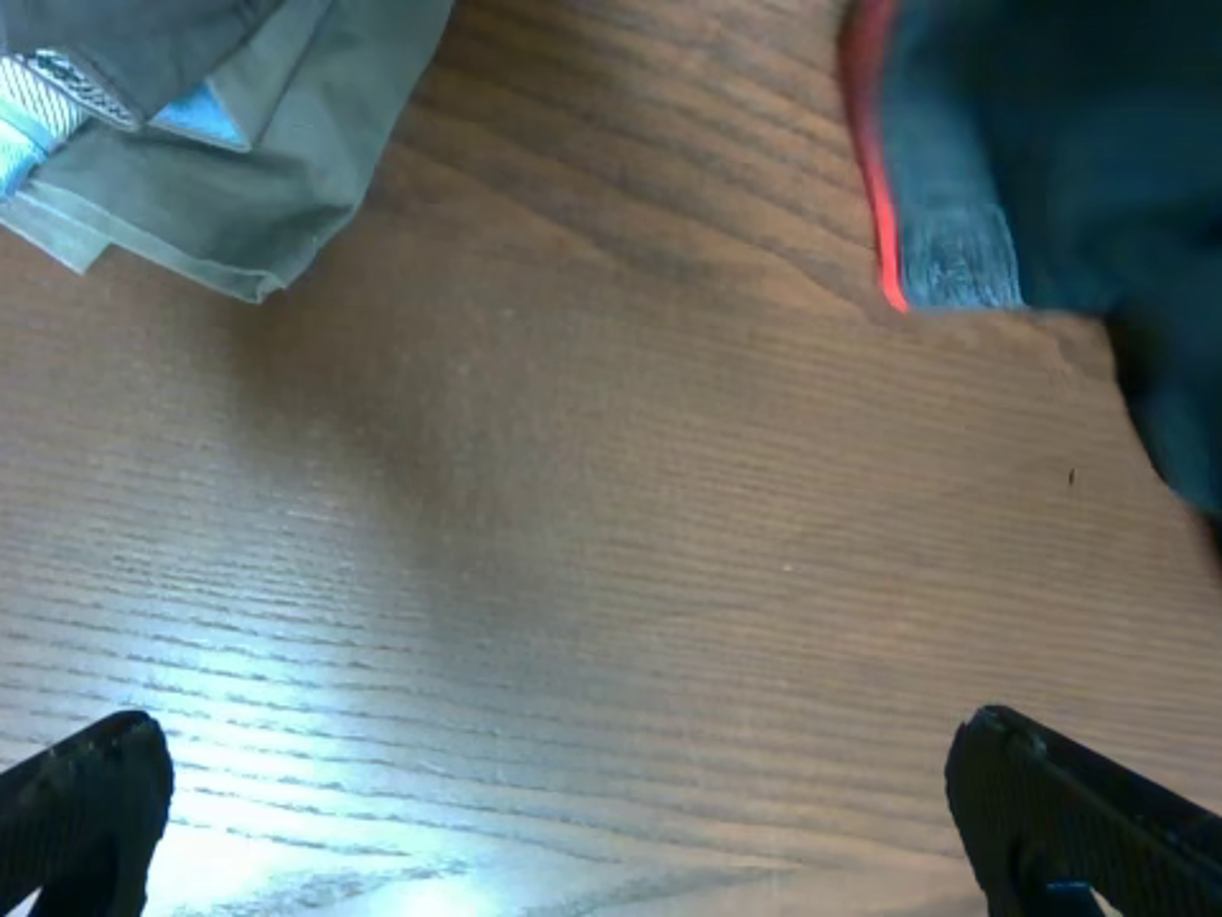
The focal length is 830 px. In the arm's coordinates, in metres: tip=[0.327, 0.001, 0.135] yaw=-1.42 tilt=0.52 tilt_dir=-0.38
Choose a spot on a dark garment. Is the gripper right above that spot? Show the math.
Dark garment: at (1113, 143)
Spot straight below the gripper: (418, 569)
Offset right in the picture ≈ 0.224 m
Offset up in the picture ≈ 0.136 m
Picture right, in the arm's axes = (cos(yaw), sin(yaw)) = (cos(-1.42), sin(-1.42)) = (0.150, -0.989)
Picture up, in the arm's axes = (-sin(yaw), cos(yaw)) = (0.989, 0.150)
Move = offset right × picture right + offset up × picture up = 0.224 × (0.150, -0.989) + 0.136 × (0.989, 0.150) = (0.168, -0.201) m
Target = tip + move = (0.327, 0.001) + (0.168, -0.201) = (0.495, -0.200) m
Distance to move = √(0.168² + (-0.201)²) = 0.262 m
Lined up (within 0.02 m)? 0.262 ≥ 0.02, so no
